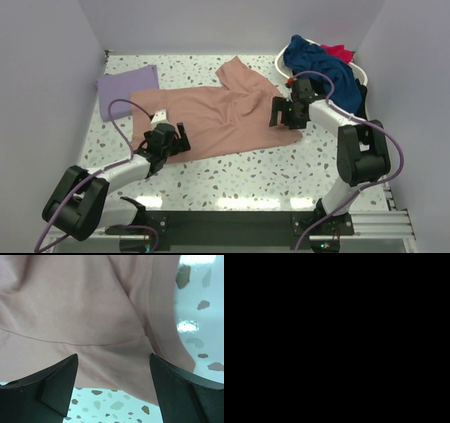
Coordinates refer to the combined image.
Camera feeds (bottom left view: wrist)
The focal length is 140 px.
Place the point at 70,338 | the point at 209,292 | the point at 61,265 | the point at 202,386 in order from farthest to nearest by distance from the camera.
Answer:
the point at 70,338 > the point at 61,265 > the point at 209,292 > the point at 202,386

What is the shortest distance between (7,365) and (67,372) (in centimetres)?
20.4

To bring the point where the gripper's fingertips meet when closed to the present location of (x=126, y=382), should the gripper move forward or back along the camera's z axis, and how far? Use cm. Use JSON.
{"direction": "forward", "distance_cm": 3.5}

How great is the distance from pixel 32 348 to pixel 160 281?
0.203 metres

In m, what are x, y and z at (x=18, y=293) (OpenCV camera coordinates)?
(-0.126, -0.062, 0.178)

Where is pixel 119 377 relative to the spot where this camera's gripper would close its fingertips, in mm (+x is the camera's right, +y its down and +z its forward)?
(7, 30, 35)

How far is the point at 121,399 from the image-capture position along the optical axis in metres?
0.217

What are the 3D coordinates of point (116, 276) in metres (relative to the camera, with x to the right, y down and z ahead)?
(0.001, -0.066, 0.141)

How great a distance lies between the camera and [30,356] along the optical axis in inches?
8.71

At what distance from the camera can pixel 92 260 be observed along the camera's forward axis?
0.140 m

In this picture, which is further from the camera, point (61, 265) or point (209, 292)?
point (61, 265)

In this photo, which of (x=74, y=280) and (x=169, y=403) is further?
(x=74, y=280)

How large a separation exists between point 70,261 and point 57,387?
0.127 meters

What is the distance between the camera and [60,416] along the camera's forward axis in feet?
0.330

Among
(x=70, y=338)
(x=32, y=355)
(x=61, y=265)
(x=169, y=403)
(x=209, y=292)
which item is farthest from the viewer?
(x=32, y=355)

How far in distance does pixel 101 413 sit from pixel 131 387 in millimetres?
102

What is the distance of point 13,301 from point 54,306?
0.063 metres

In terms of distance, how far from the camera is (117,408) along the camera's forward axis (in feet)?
0.749

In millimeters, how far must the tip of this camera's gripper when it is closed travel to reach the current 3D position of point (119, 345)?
26

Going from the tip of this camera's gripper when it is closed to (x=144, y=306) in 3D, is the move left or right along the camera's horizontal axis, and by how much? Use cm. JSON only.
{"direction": "right", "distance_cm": 3.3}

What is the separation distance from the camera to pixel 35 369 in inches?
9.10

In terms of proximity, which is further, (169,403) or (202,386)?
(169,403)

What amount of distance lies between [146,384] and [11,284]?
0.217 m

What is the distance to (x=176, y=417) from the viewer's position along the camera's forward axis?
86 millimetres

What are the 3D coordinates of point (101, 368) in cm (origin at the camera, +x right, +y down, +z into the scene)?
(-1.8, 3.7, 18.7)

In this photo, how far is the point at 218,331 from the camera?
0.458ft

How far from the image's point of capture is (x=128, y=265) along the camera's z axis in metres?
0.134
